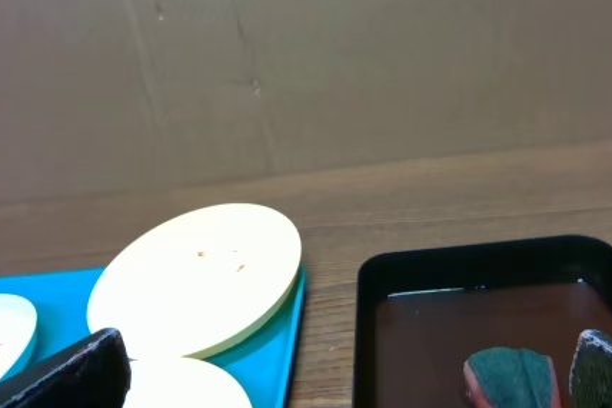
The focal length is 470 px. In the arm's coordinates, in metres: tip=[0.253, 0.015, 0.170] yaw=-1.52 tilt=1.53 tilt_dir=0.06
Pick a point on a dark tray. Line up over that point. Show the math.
Dark tray: pixel (455, 301)
Spot straight below the gripper: below the picture
Offset right in the picture ≈ 0.057 m
Offset up in the picture ≈ 0.215 m
Picture right, in the arm's axes = (cos(yaw), sin(yaw)) = (cos(-1.52), sin(-1.52)) = (0.051, -0.999)
Picture up, in the arm's axes = (-sin(yaw), cos(yaw)) = (0.999, 0.051)
Move = offset right × picture right + offset up × picture up = 0.057 × (0.051, -0.999) + 0.215 × (0.999, 0.051) = (0.218, -0.046) m
Target = tip + move = (0.253, 0.015) + (0.218, -0.046) = (0.471, -0.031) m
Length of the move = √(0.218² + (-0.046)²) = 0.223 m
Lined up before moving (within 0.02 m)? 0.223 ≥ 0.02, so no
